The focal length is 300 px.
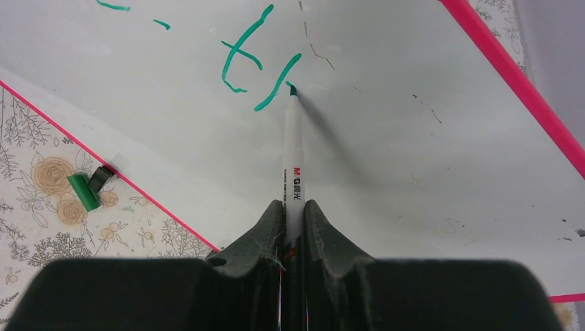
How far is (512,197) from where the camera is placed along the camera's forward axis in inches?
5.96

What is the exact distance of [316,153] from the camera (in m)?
0.181

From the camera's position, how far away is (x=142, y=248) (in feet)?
1.090

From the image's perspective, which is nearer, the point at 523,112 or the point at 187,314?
the point at 187,314

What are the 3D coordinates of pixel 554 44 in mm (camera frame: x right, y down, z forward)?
(339, -163, 386)

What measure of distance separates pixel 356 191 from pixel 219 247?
193mm

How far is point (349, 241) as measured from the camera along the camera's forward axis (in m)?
0.091

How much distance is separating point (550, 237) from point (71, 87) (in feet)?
1.109

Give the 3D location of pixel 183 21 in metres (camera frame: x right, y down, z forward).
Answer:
(-0.059, -0.078, 0.157)

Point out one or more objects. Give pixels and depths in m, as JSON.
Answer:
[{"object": "white marker", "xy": [294, 158], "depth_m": 0.138}, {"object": "whiteboard", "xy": [414, 152], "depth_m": 0.156}]

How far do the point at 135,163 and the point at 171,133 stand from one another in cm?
7.6

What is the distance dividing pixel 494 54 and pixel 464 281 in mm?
118

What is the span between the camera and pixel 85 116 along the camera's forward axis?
0.830ft

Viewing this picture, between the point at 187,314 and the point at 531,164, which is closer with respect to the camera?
the point at 187,314

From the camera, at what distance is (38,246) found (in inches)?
12.35

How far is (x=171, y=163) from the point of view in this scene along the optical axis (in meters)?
0.249

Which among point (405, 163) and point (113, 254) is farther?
point (113, 254)

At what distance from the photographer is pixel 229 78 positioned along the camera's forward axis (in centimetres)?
17.0
